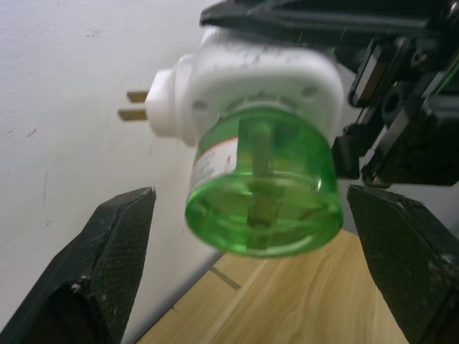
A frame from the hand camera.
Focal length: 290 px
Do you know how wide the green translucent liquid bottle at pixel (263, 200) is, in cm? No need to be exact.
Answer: 4 cm.
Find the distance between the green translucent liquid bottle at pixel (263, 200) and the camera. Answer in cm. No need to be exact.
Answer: 8 cm.
